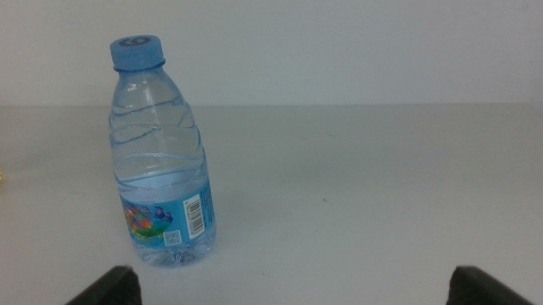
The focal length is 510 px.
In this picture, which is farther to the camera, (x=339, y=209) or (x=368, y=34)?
(x=368, y=34)

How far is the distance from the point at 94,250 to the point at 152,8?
321 millimetres

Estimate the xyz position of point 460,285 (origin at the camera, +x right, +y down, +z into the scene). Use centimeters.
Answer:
(4.0, 2.8, 10.8)

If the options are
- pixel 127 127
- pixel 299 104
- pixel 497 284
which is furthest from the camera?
pixel 299 104

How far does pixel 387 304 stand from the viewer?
34.1 centimetres

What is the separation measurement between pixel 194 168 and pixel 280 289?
0.342 ft

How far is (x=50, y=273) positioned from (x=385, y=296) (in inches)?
9.76

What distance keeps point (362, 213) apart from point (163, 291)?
17.5 centimetres

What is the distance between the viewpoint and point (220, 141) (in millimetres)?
567

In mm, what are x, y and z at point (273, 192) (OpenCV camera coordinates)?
(2, 37, 470)

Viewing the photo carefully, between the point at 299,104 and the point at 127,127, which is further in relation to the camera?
the point at 299,104

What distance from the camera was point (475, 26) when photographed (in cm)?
58.0

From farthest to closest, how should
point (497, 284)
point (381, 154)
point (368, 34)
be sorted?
point (368, 34)
point (381, 154)
point (497, 284)

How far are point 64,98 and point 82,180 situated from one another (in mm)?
225

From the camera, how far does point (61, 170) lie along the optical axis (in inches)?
20.88

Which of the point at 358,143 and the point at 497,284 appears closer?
the point at 497,284

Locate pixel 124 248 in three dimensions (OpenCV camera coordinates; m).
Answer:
(-0.118, 0.077, 0.409)

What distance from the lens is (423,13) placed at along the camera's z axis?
579mm

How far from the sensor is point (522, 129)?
1.825 feet

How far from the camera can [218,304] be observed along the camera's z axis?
1.148 ft

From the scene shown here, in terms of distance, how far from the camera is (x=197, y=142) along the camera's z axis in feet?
1.17

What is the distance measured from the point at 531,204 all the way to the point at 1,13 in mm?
629

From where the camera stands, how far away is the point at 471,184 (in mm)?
466
